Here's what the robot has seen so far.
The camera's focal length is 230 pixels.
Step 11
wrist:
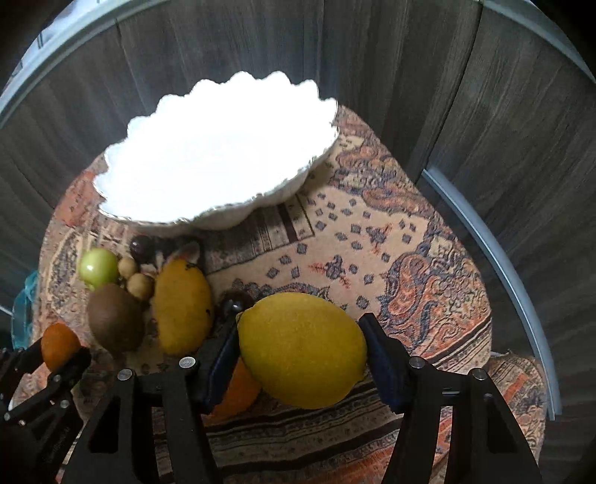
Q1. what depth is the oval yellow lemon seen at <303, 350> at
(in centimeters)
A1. Roughly 8.1 centimeters

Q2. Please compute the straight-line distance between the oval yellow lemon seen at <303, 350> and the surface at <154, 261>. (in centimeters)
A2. Roughly 19.2 centimeters

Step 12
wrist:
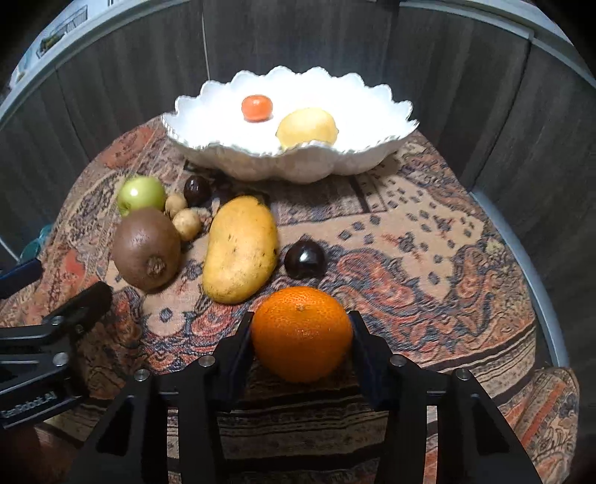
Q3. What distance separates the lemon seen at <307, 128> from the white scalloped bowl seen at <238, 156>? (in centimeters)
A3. Roughly 8.3 centimeters

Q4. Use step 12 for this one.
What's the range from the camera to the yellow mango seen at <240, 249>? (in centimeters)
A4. Roughly 13.3 centimeters

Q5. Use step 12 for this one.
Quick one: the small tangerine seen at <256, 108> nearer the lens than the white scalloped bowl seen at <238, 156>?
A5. No

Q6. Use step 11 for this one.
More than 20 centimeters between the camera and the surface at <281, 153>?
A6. Yes

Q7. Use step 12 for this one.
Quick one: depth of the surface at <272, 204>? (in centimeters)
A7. Roughly 20.0 centimeters

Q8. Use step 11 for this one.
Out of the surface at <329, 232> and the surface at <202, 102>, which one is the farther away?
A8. The surface at <202, 102>

